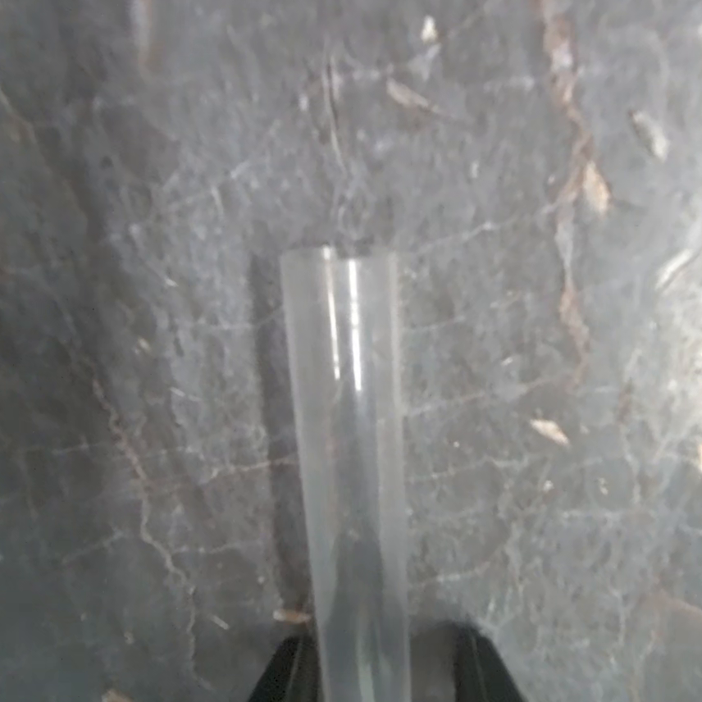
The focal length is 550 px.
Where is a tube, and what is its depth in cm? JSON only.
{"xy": [353, 584], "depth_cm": 8.9}
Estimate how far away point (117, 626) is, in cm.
9.8
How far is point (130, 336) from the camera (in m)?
0.083
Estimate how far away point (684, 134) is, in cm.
7.2
